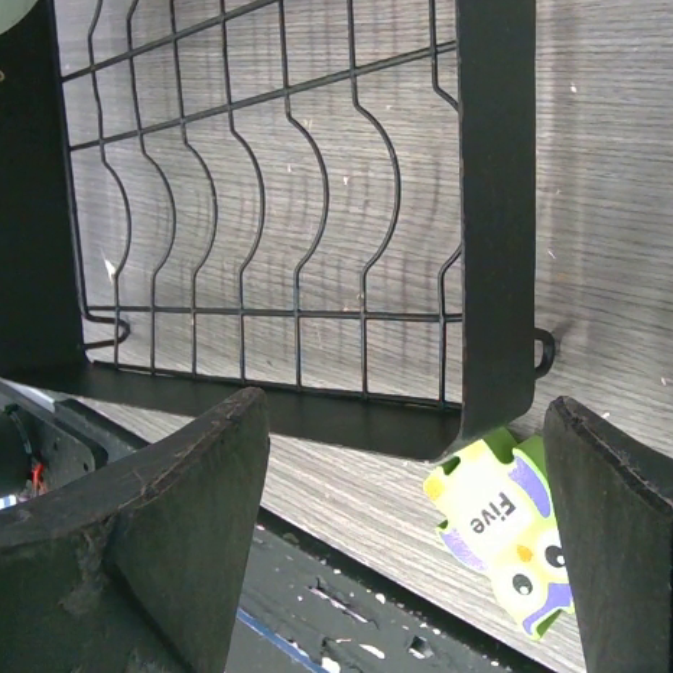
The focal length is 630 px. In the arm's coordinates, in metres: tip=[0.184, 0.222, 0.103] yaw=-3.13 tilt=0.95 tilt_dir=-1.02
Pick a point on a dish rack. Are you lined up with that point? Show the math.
Dish rack: at (252, 153)
Where the gripper would land if it went straight down: (478, 387)
Offset right in the picture ≈ -0.153 m
Offset up in the picture ≈ 0.088 m
Picture right, in the arm's axes = (cos(yaw), sin(yaw)) = (cos(-3.13), sin(-3.13)) = (-1.000, -0.012)
Picture up, in the arm's axes = (-sin(yaw), cos(yaw)) = (0.012, -1.000)
Move = offset right × picture right + offset up × picture up = -0.153 × (-1.000, -0.012) + 0.088 × (0.012, -1.000) = (0.154, -0.086) m
New position = tip + move = (0.184, 0.222) + (0.154, -0.086) = (0.338, 0.136) m
Length of the move = √(0.154² + (-0.086)²) = 0.176 m
Lined up (within 0.02 m)? 0.176 ≥ 0.02, so no
